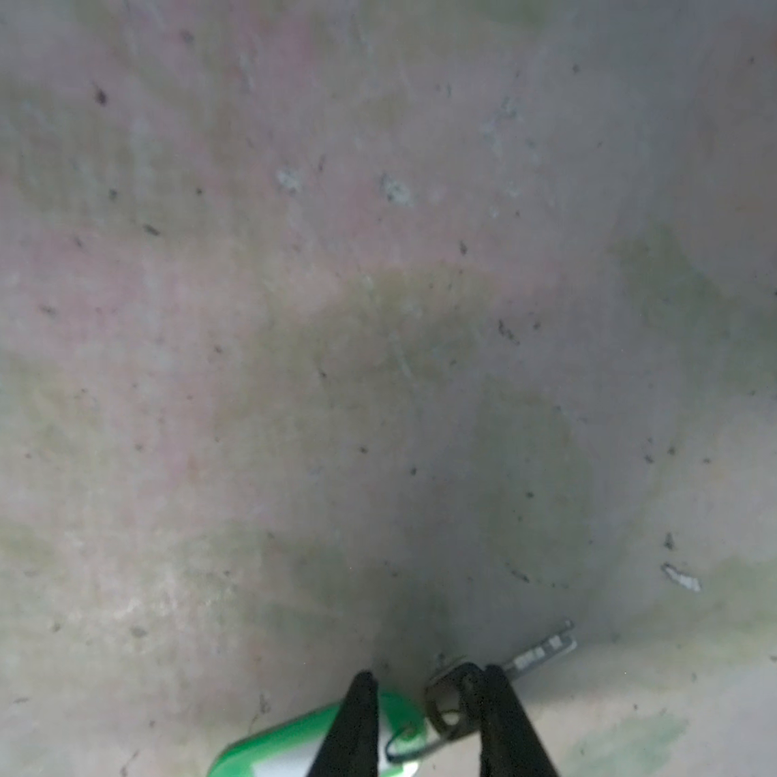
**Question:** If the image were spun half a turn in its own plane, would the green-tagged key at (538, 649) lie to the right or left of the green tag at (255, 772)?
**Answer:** Left.

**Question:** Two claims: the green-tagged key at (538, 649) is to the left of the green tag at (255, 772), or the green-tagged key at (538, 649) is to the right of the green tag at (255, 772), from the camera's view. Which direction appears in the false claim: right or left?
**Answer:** Left.

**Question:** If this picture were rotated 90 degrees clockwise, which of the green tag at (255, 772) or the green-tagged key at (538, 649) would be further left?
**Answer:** The green tag.

